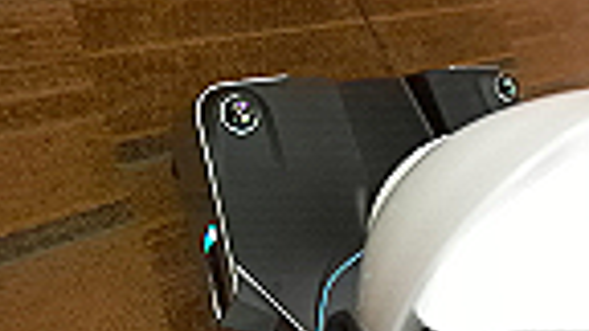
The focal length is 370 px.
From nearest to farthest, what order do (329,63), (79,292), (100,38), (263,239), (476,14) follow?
(263,239)
(79,292)
(100,38)
(329,63)
(476,14)

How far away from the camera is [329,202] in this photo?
532 millimetres

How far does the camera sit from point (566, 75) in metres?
1.31

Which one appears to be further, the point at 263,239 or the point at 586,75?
the point at 586,75

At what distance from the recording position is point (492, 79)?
72.2 cm

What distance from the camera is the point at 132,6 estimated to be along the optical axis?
79.1 cm

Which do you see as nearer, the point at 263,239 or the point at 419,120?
the point at 263,239

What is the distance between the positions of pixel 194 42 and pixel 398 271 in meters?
0.78

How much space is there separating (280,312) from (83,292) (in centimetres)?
40.2

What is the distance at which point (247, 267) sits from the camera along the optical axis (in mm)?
446

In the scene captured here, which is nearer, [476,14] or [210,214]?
[210,214]

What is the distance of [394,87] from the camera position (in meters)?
0.68

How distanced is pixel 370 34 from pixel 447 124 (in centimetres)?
45.5

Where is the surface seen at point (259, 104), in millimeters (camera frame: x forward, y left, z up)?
(536, 50, 88)

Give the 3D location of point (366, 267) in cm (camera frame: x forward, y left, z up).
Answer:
(19.1, -3.7, -5.3)

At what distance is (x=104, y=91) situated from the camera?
0.73 metres

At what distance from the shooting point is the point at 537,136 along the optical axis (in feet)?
0.49

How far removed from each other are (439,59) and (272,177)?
798 mm

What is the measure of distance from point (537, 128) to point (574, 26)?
1662 mm

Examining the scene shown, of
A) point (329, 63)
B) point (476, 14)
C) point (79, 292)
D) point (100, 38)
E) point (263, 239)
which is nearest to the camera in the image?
point (263, 239)

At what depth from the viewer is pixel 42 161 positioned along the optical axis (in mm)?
676

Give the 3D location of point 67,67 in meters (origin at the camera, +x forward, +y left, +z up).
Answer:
(0.723, 0.432, 0.187)

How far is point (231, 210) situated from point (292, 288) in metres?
0.12
